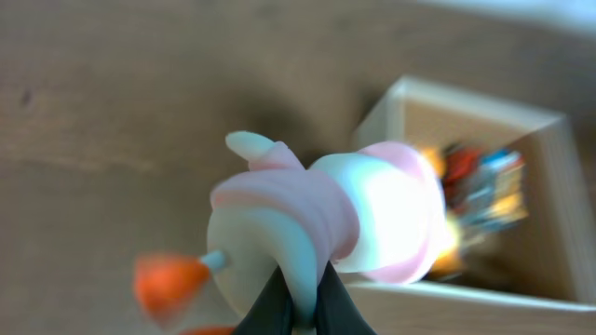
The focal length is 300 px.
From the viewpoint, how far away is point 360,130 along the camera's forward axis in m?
0.370

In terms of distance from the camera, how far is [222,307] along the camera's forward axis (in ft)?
0.930

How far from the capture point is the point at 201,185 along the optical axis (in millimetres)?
321

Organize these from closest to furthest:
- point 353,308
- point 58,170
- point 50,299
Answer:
point 353,308, point 50,299, point 58,170

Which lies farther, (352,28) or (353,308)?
(352,28)

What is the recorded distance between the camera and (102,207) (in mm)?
294

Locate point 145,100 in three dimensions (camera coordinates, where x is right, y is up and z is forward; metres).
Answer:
(-0.176, 0.077, 0.343)

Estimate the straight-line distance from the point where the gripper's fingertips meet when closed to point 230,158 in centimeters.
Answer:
25.9

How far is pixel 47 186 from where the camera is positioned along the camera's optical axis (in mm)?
291

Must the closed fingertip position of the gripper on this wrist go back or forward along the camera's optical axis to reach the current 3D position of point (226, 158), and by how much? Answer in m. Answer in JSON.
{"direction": "forward", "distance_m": 0.242}

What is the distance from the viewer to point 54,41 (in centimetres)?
34.7

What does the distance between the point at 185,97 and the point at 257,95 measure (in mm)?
84

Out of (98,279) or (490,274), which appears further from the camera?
(490,274)

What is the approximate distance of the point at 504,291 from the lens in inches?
13.37

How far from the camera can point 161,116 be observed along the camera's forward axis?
13.39 inches

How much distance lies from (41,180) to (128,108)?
0.109m

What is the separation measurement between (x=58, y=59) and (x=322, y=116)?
1.025 ft

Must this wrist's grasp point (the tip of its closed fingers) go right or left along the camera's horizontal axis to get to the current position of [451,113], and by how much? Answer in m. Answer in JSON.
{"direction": "right", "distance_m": 0.167}

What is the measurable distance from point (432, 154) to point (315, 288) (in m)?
0.365

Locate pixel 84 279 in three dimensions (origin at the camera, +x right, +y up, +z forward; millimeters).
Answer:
(-194, -101, 269)

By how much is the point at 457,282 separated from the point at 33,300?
0.411 metres

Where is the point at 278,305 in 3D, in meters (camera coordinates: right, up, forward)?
(-0.005, -0.030, 0.065)

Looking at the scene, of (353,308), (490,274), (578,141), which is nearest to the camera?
(353,308)

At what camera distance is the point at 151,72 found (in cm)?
35.8

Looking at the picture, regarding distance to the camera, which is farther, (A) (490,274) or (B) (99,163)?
(A) (490,274)

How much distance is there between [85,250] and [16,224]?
0.066 m

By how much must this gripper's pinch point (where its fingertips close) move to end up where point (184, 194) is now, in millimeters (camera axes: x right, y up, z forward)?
(-119, 6, 219)
